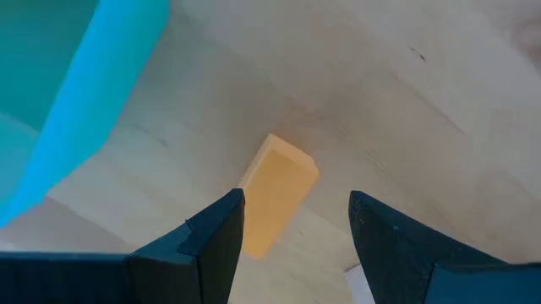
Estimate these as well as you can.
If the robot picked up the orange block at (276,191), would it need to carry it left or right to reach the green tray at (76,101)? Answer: left
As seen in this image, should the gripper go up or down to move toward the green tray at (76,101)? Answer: up
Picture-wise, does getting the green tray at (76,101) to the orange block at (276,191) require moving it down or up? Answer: down
